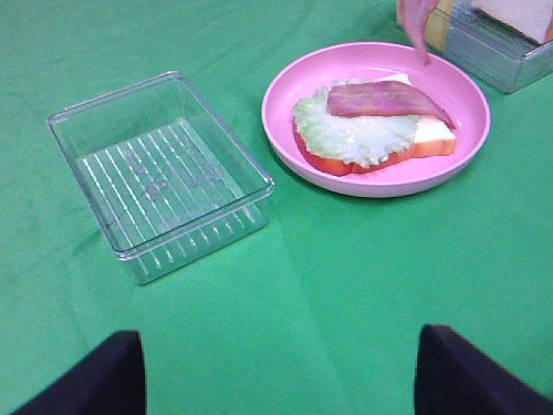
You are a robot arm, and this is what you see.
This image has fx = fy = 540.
[INFO] end effector to the bacon strip at (376,97) axial (cm): 42.6
[INFO] the bacon strip at (376,97) lateral side: right
